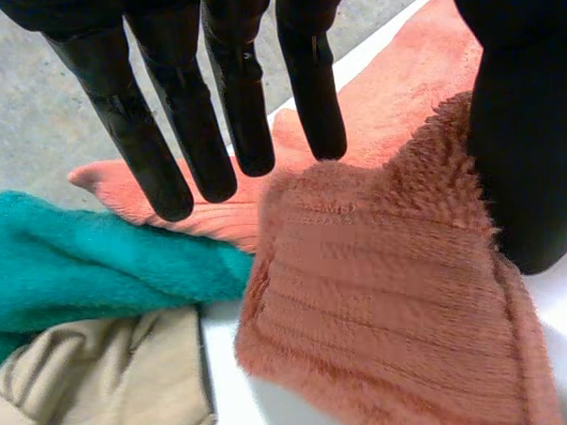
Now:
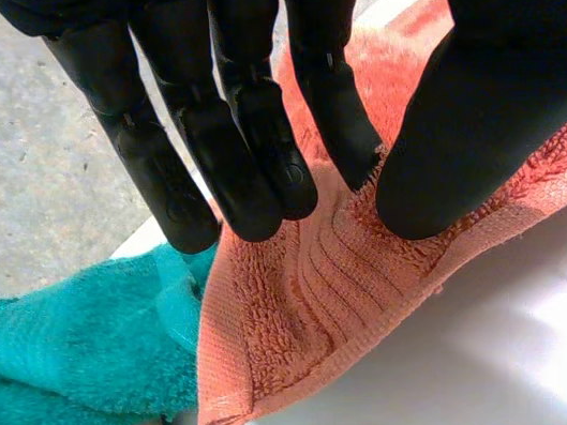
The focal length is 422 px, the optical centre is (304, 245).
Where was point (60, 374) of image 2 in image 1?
[135, 261]
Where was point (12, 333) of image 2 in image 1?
[100, 229]
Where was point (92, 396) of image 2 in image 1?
[156, 280]
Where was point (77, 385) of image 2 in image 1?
[146, 271]
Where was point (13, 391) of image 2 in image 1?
[98, 268]
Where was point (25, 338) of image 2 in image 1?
[110, 234]
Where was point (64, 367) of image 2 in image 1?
[136, 256]
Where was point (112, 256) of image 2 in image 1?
hidden
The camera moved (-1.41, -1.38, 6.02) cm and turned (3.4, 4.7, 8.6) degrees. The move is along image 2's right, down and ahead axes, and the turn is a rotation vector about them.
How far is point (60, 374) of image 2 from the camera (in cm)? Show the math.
Match in image 1: (135, 261)
Lens distortion: small
Corrected for the turn = (135, 261) rotated by (-3.4, -4.7, -8.6) degrees = (99, 316)
Disparity in y = 316 − 374 = -58 px
Pixels from centre = 316 − 245 = 71 px
Depth = (focal length × move down − pixels from centre × move ahead) ÷ disparity = (422 × (-1.38) − 71 × 6.02) ÷ (-58) = (-582.36 − 427.42) ÷ (-58) = -1009.78 ÷ (-58) = 17.4 cm
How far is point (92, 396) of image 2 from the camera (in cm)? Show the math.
Match in image 1: (156, 280)
Lens distortion: small
Corrected for the turn = (156, 280) rotated by (-3.4, -4.7, -8.6) degrees = (124, 332)
Disparity in y = 332 − 396 = -64 px
Pixels from centre = 332 − 245 = 87 px
Depth = (focal length × move down − pixels from centre × move ahead) ÷ disparity = (422 × (-1.38) − 87 × 6.02) ÷ (-64) = (-582.36 − 523.74) ÷ (-64) = -1106.1 ÷ (-64) = 17.3 cm
